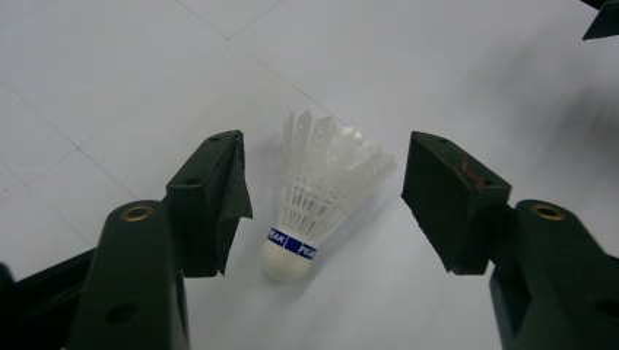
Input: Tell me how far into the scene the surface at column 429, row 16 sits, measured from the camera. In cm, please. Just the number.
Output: 26.7
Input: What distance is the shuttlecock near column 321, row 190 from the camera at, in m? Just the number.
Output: 0.147
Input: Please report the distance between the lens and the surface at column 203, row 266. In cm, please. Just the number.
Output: 8.3
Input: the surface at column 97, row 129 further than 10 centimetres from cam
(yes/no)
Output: yes
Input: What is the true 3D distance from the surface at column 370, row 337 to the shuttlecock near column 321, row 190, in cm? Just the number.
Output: 8.2
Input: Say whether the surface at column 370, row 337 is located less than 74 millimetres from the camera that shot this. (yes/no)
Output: no
